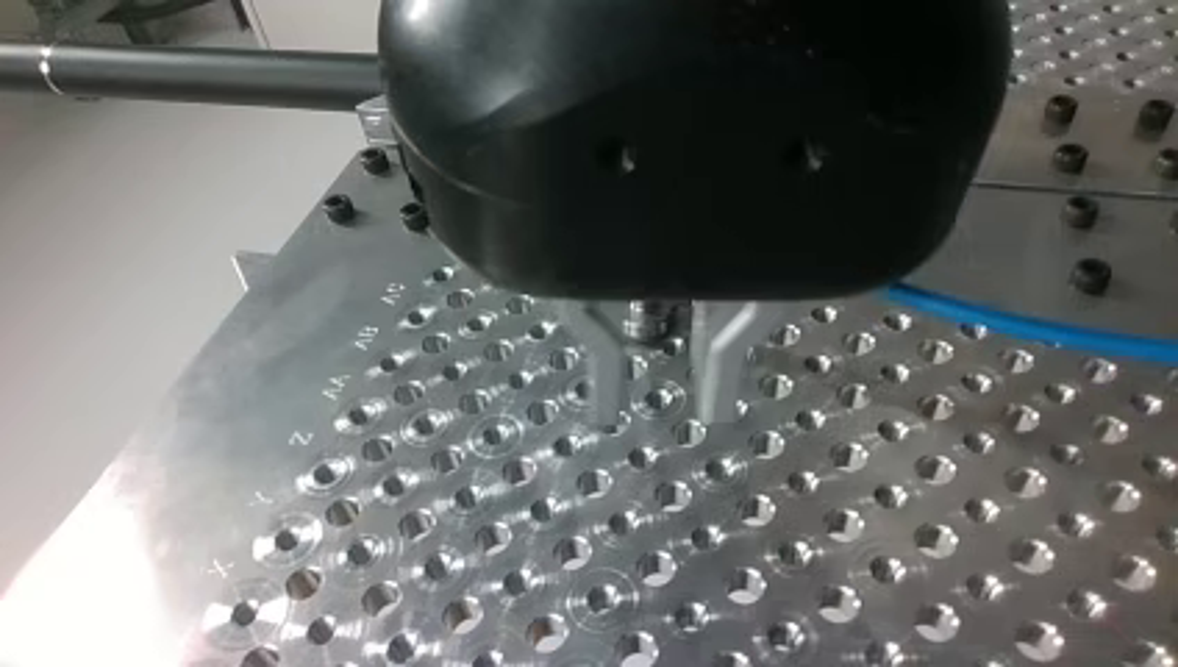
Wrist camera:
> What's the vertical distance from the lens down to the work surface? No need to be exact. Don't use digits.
Seven inches.
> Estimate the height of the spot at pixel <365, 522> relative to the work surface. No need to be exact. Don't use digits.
Zero inches.
